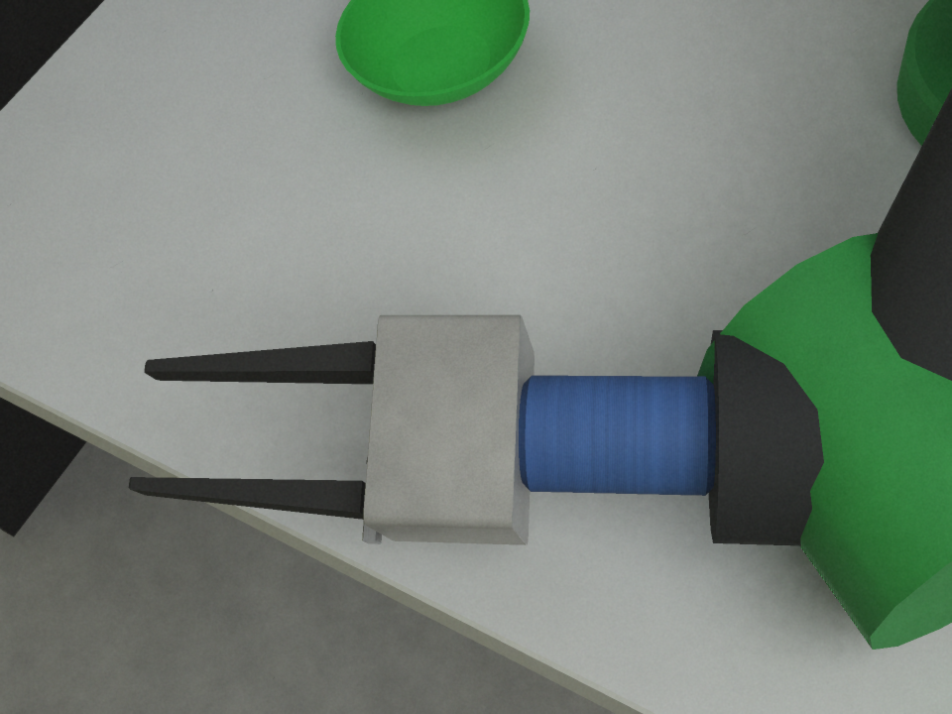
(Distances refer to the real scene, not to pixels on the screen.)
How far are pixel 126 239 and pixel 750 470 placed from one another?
0.405m

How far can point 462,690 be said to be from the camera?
1181mm

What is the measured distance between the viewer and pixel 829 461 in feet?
1.297

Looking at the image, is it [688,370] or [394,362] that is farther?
[688,370]

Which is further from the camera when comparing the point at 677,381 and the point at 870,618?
the point at 677,381

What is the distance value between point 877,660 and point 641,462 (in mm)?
140

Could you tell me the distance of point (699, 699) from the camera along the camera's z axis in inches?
18.40

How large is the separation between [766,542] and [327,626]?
0.884 metres

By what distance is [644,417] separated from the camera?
426mm

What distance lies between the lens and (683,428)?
1.387 feet

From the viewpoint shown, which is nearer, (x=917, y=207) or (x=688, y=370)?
(x=917, y=207)

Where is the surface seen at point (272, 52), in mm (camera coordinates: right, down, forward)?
(-130, -195, 714)

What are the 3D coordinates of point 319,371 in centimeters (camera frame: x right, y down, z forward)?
(-6.5, 0.6, 46.6)

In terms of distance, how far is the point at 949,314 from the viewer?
38.3cm

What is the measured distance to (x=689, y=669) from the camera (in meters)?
0.474

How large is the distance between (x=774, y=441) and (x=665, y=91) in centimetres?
30.7

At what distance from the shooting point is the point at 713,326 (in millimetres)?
560
